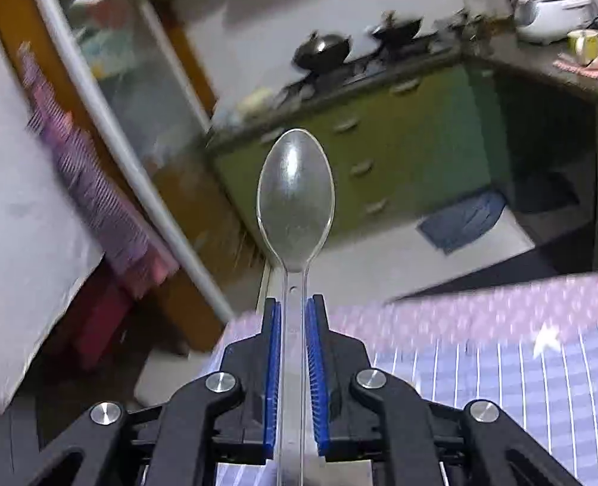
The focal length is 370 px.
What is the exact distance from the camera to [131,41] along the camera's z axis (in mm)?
1322

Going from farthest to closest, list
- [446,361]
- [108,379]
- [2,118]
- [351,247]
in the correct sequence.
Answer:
[351,247] > [108,379] > [2,118] > [446,361]

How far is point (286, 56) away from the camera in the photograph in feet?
6.24

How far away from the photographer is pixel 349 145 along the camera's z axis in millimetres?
1644

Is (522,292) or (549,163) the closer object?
(522,292)

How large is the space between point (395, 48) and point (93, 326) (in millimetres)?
1855

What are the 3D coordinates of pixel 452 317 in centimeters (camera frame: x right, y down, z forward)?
(20.2, 9.9, 44.8)

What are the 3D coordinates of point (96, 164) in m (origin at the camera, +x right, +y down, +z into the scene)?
(-0.702, -0.265, 1.116)

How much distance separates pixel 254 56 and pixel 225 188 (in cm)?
81.4

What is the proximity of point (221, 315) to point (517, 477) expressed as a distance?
4.811ft

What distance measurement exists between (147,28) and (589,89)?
183.2 cm

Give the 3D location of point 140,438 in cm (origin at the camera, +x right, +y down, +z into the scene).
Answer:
(-3.5, 4.5, 6.9)

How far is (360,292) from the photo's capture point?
65.48 inches

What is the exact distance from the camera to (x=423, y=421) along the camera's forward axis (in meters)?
0.07

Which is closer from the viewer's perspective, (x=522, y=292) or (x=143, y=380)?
(x=522, y=292)

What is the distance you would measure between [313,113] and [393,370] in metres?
1.36

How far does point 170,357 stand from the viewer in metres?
1.79

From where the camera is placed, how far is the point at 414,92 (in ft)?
4.85

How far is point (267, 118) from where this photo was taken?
162.9 centimetres

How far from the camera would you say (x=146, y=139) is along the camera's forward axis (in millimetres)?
1275

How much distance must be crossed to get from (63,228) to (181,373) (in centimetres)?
91.5

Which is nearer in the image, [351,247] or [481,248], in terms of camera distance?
[481,248]

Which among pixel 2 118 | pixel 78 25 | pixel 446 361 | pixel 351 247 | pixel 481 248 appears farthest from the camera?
pixel 351 247
